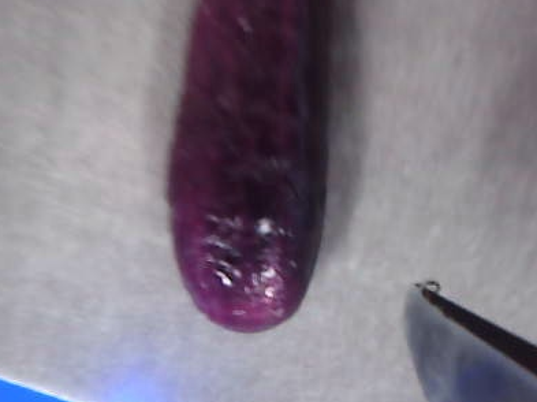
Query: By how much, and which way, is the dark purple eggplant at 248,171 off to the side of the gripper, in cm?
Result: 1.3 centimetres right
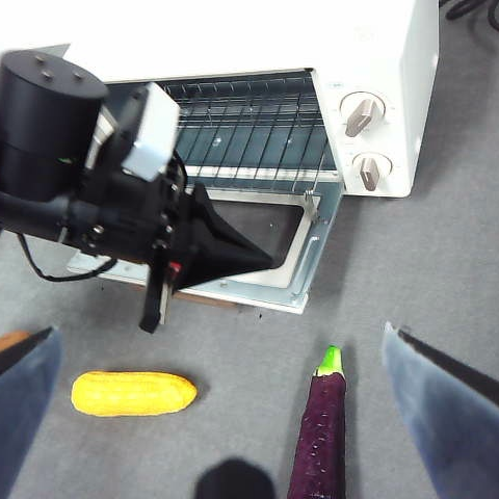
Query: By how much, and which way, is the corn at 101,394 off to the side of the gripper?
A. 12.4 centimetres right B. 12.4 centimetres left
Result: B
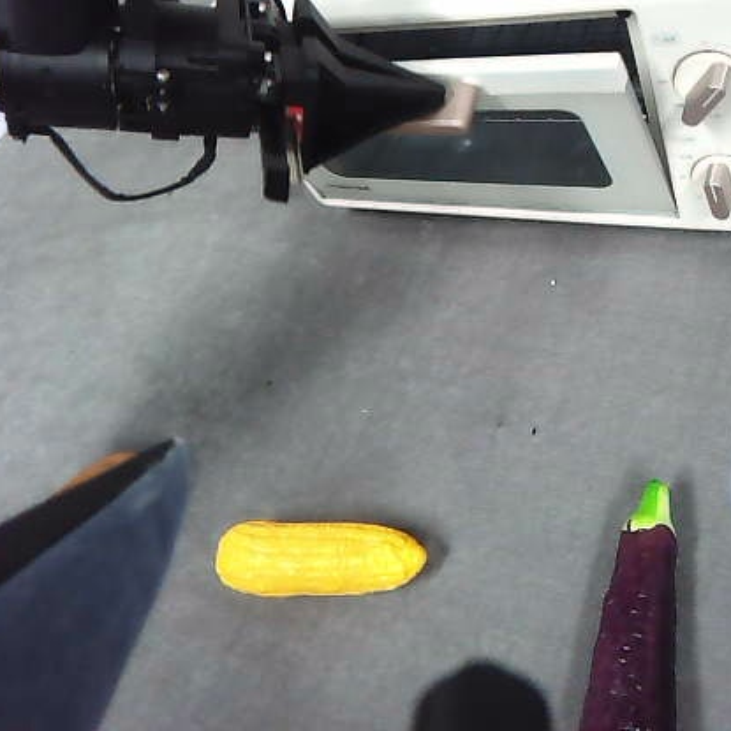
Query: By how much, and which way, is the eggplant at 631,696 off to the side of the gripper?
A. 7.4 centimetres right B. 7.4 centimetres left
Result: A
